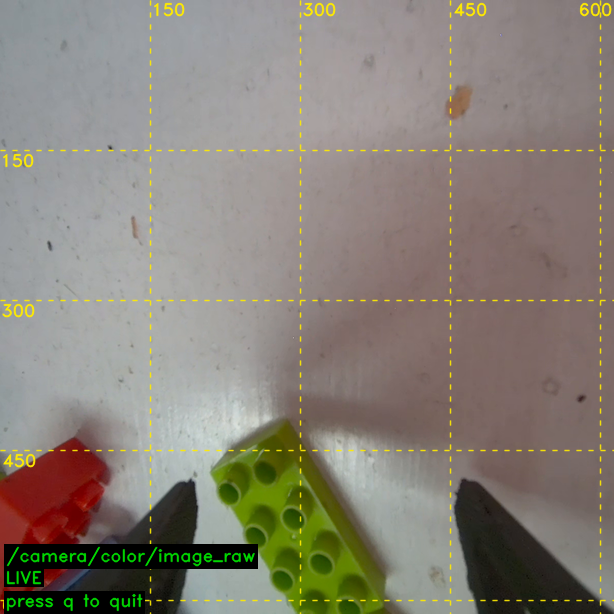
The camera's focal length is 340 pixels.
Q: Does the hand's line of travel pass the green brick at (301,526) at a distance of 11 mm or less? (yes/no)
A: no
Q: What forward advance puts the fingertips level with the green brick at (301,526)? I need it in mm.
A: 8 mm
